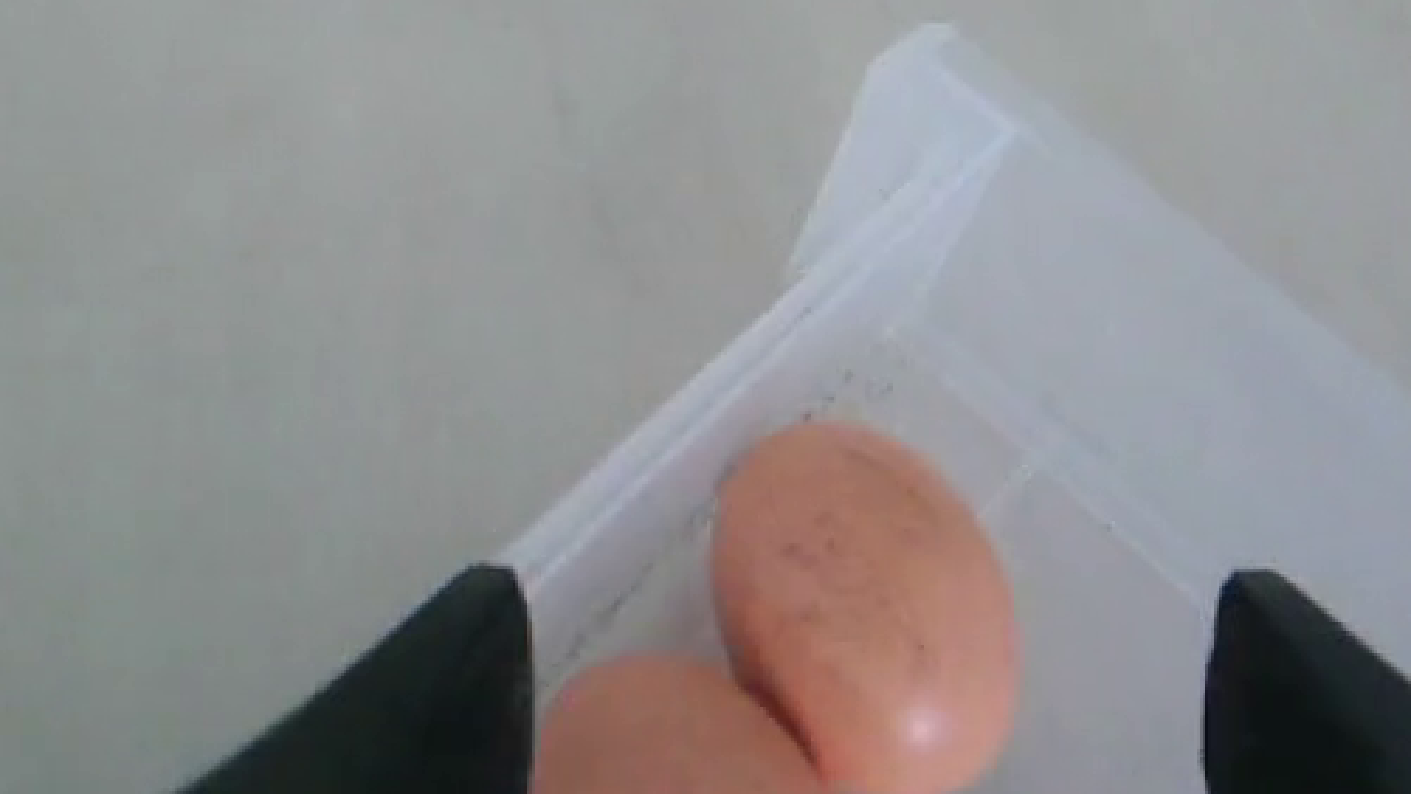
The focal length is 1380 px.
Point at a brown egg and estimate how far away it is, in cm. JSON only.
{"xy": [860, 584], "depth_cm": 19.4}
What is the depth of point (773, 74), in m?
0.305
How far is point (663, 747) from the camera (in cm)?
17.8
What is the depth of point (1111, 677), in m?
0.251
